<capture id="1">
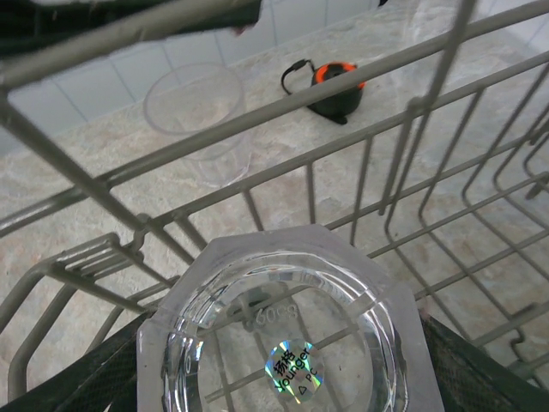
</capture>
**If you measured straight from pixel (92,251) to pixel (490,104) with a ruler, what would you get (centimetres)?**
39.1 centimetres.

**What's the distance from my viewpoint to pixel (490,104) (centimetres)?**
35.1 centimetres.

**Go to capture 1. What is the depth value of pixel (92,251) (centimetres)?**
13.5 centimetres.

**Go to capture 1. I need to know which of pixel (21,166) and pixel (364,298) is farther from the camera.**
Pixel (21,166).

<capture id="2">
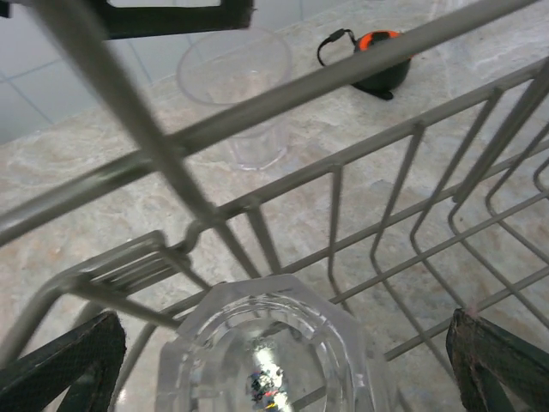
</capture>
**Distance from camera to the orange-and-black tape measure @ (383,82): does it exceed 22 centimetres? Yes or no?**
Yes.

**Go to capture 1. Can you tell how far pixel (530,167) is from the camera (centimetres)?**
30.9 centimetres.

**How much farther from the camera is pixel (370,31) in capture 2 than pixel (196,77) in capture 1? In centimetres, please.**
7.3 centimetres.

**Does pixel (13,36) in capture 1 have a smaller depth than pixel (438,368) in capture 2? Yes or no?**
Yes.

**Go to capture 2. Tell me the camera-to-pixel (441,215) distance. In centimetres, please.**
26.1 centimetres.

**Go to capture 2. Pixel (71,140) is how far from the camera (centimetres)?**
34.6 centimetres.

